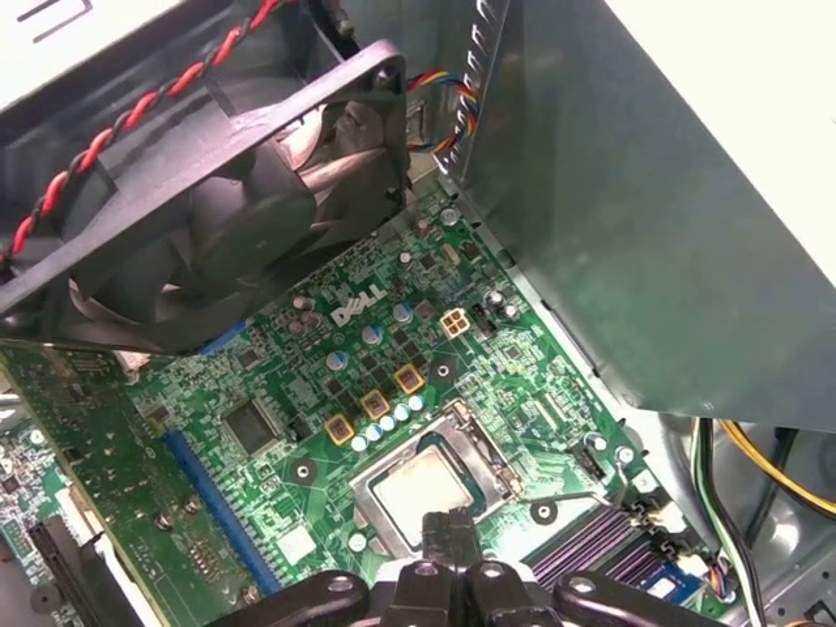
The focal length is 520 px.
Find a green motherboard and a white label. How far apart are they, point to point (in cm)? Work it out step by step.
Green motherboard: at (401, 388), depth ≈ 23.1 cm
White label: at (355, 306), depth ≈ 23.6 cm
Difference across the image ≈ 4.2 cm
Depth difference = 23.6 - 23.1 = 0.5 cm
Distance = sqrt(difference across the image^2 + depth difference^2) = sqrt(4.2^2 + 0.5^2) = 4.2 cm
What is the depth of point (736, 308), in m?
0.12
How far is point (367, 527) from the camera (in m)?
0.22
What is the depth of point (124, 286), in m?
0.13
